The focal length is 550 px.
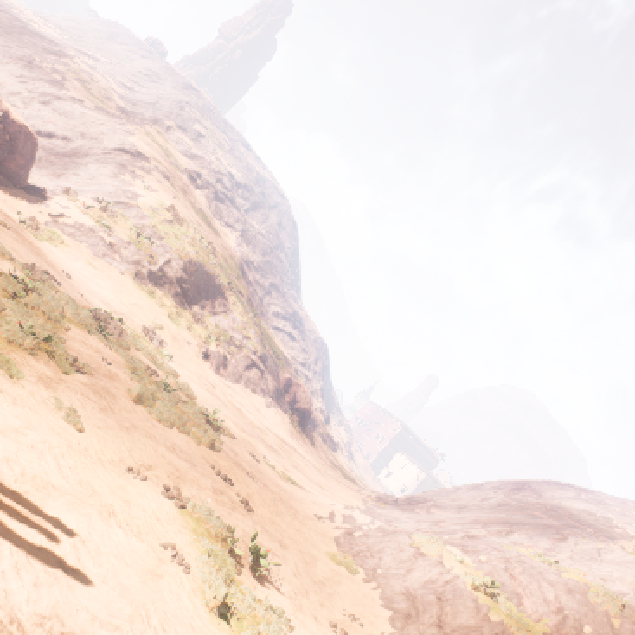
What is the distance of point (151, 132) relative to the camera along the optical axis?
57.3 meters

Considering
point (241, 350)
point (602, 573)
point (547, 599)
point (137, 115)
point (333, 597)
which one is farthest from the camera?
point (137, 115)

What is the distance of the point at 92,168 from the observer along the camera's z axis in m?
40.7

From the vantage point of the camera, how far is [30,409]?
9033mm

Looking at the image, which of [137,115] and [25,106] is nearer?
[25,106]

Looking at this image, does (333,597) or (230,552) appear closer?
(230,552)

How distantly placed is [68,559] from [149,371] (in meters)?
13.7

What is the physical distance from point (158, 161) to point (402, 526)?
128 feet

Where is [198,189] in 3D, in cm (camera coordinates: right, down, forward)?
(-1277, -1379, 6024)

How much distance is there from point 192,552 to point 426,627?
745 cm

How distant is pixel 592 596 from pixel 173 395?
14882 mm

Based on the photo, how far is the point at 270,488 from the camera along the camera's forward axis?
18.9 meters

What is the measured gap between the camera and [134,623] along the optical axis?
6.29 meters

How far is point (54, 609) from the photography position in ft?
18.0

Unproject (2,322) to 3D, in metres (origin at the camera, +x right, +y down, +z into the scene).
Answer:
(-6.21, 0.10, 11.20)

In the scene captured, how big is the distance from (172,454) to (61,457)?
486cm

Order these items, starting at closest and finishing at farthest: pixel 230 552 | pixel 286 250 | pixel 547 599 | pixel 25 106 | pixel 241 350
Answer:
pixel 230 552, pixel 547 599, pixel 241 350, pixel 25 106, pixel 286 250

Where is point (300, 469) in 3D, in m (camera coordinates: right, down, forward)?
(-0.88, 8.09, 29.44)

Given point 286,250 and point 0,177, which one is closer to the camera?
point 0,177

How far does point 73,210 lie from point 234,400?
13443 millimetres

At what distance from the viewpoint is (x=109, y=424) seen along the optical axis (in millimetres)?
11465

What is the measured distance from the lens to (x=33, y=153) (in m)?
28.6

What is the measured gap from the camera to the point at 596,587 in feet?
59.2
